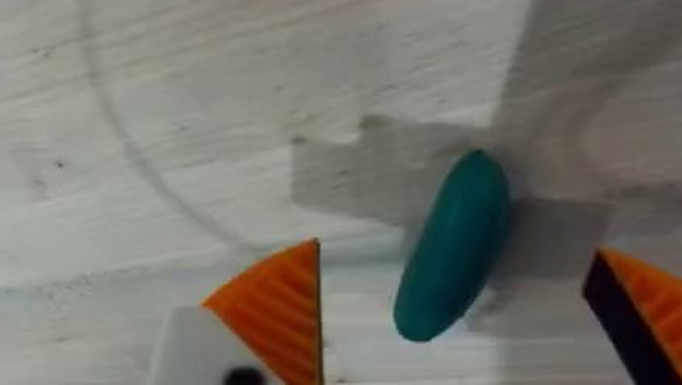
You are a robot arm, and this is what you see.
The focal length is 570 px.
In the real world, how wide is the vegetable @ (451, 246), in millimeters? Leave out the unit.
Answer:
31
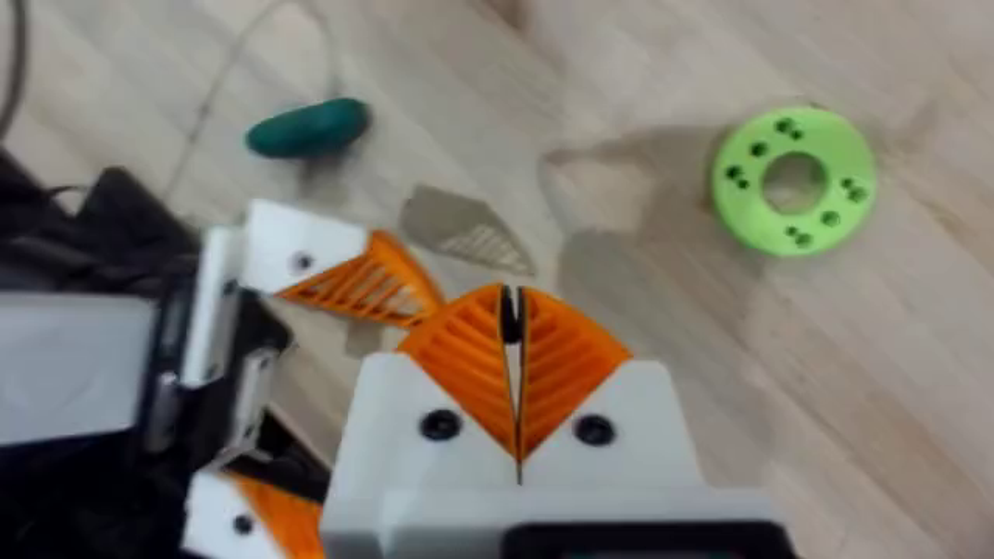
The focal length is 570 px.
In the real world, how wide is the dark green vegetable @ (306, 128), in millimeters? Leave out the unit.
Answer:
33
